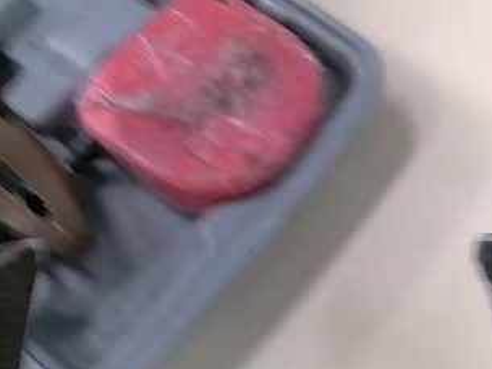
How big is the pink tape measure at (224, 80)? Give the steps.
Real span ≈ 5.7 cm
Endpoints: (138, 178), (276, 23)
Span in the image = sqrt((276 - 138)^2 + (178 - 23)^2) = 208 px
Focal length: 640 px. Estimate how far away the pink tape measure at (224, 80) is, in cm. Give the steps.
Depth = focal length * real span / span in the image = 640 * 5.7 / 208 = 17.5 cm
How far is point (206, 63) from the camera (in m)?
0.172
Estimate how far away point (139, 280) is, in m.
0.165
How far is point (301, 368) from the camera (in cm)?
16.2
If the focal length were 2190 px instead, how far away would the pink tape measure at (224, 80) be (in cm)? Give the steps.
Depth = focal length * real span / span in the image = 2190 * 5.7 / 208 = 60.0 cm
